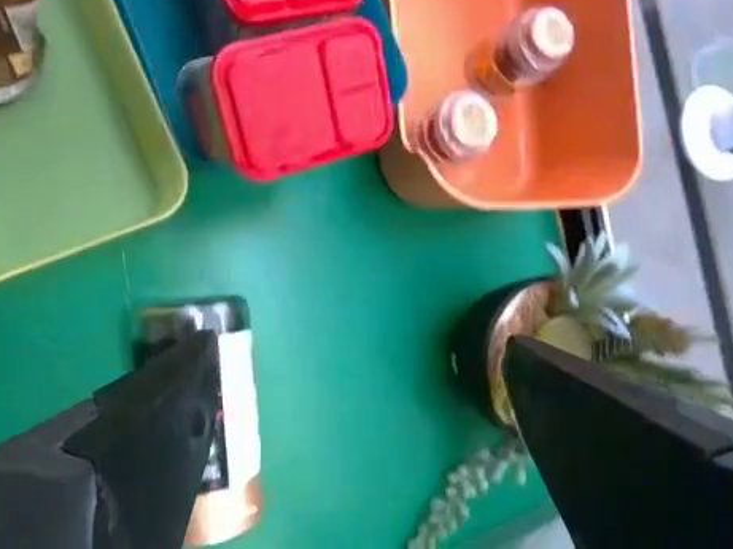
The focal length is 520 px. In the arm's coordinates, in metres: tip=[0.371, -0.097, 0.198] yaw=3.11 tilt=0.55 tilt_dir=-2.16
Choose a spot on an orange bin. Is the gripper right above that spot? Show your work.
Orange bin: at (600, 120)
Going straight down, the gripper lands at: (244, 333)
Offset right in the picture ≈ 0.224 m
Offset up in the picture ≈ 0.134 m
Picture right, in the arm's axes = (cos(yaw), sin(yaw)) = (cos(3.11), sin(3.11)) = (-1.000, 0.032)
Picture up, in the arm's axes = (-sin(yaw), cos(yaw)) = (-0.032, -1.000)
Move = offset right × picture right + offset up × picture up = 0.224 × (-1.000, 0.032) + 0.134 × (-0.032, -1.000) = (-0.228, -0.127) m
Goal = tip + move = (0.371, -0.097) + (-0.228, -0.127) = (0.143, -0.224) m
Length of the move = √((-0.228)² + (-0.127)²) = 0.261 m
Lined up (within 0.02 m)? 0.261 ≥ 0.02, so no
